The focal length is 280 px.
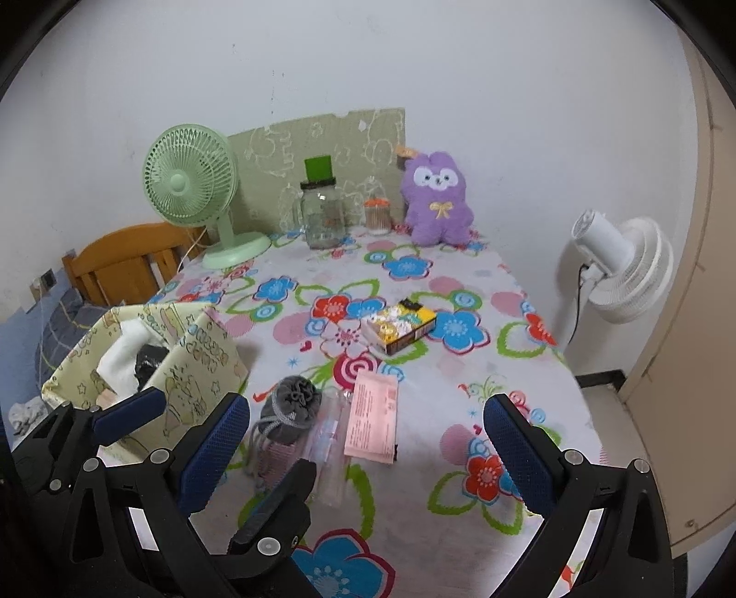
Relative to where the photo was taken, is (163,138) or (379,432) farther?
(163,138)

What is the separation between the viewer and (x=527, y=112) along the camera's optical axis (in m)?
0.46

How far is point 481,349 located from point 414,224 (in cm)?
32.3

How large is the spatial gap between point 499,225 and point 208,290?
0.68 metres

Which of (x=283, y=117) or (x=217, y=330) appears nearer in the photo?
(x=217, y=330)

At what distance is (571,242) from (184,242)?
3.622 feet

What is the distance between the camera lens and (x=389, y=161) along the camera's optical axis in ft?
1.89

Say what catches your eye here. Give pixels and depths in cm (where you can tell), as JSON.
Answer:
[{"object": "clear packet", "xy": [331, 441]}, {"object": "pink packet", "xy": [372, 420], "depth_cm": 22.2}, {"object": "white fan", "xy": [621, 266]}, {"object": "pale yellow fabric basket", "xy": [202, 354], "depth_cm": 21.5}, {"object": "grey drawstring pouch", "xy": [290, 407], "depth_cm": 20.2}, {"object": "purple plush toy", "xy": [437, 202], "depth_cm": 50.1}]

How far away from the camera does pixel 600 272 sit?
1.637 ft

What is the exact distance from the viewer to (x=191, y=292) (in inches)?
18.87

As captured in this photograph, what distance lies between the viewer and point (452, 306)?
14.43 inches

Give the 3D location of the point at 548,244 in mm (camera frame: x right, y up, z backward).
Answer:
(502, 196, -643)

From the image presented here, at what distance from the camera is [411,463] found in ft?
0.66

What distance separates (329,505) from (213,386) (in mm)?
145

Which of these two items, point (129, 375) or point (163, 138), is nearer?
point (129, 375)

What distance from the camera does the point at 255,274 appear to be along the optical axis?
503 mm

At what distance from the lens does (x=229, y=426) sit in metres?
0.09

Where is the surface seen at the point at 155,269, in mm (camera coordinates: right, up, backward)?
(-727, 160, -776)
